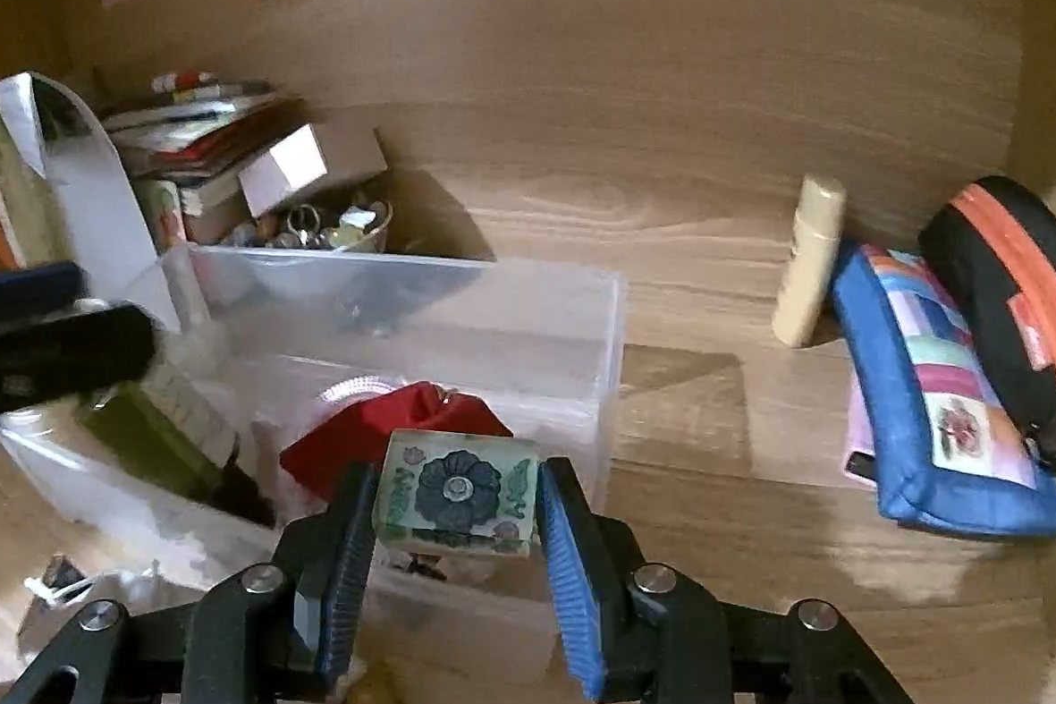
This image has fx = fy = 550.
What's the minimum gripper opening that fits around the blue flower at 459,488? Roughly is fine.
2 centimeters.
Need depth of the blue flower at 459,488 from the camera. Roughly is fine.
12 centimeters.
